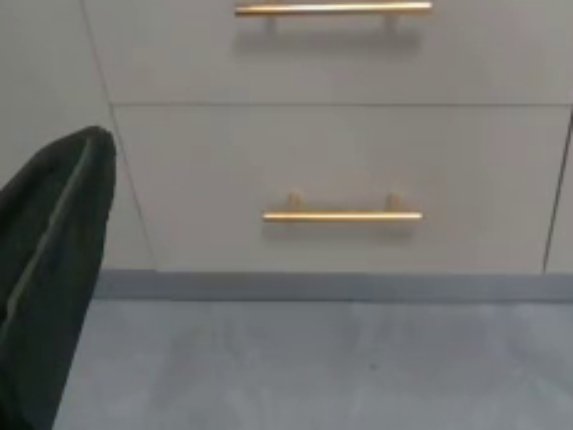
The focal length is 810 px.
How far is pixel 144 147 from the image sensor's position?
809 mm

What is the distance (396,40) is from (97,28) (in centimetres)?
25.8

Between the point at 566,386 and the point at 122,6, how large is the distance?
1.989ft

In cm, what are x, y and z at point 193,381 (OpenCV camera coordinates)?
(-10.0, 18.4, 92.4)

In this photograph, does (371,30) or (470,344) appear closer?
(371,30)

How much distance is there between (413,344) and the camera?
923 millimetres

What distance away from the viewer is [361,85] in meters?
0.73

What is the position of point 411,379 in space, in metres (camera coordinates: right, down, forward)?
(0.140, 0.182, 0.898)

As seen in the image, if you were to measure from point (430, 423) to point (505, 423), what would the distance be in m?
0.08

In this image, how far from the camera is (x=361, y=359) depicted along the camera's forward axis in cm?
91.9

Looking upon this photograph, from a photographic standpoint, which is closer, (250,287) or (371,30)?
(371,30)

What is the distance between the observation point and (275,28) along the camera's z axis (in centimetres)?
69.2

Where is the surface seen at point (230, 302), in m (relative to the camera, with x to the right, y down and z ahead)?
(-0.064, 0.104, 0.988)

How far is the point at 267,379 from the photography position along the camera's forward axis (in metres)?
0.92

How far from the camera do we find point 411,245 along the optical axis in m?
0.90

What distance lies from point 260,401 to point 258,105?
338 mm

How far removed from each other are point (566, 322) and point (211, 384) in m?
0.41

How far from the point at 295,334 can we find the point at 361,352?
80 millimetres

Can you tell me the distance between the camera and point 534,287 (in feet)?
3.11

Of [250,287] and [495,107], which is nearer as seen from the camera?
[495,107]

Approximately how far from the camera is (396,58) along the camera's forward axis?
0.71 metres
